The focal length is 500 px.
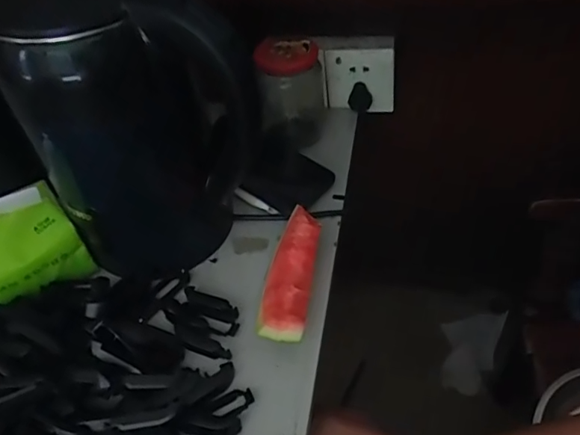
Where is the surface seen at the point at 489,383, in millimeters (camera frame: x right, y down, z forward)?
(383, 320, 948)

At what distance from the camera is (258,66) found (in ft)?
1.80

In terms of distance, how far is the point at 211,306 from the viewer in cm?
45.5

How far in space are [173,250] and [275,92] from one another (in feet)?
0.69

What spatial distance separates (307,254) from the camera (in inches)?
18.28

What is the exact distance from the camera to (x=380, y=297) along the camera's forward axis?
105.7 centimetres

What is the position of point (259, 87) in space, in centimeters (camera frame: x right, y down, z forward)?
(-3.3, -14.5, 56.4)

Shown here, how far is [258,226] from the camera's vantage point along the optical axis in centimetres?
54.0

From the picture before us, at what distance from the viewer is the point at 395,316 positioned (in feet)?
3.42

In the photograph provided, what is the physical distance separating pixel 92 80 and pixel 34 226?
0.536 feet

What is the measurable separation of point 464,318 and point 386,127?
0.54m

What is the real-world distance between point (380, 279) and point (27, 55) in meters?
0.83

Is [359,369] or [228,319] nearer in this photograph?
[228,319]

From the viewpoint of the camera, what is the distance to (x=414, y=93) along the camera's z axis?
650 mm

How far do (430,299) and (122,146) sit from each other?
2.674ft

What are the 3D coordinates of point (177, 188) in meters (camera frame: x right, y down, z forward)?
(-0.100, -0.026, 0.457)

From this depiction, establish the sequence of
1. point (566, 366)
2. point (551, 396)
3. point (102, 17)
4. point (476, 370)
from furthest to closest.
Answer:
1. point (476, 370)
2. point (566, 366)
3. point (551, 396)
4. point (102, 17)

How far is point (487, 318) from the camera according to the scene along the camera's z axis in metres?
1.03

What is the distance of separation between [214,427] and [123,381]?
8.1cm

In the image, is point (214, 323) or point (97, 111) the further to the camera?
point (214, 323)

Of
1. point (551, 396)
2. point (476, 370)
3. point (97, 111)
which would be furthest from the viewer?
point (476, 370)

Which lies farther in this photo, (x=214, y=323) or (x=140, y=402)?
(x=214, y=323)

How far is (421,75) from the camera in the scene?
2.031 feet
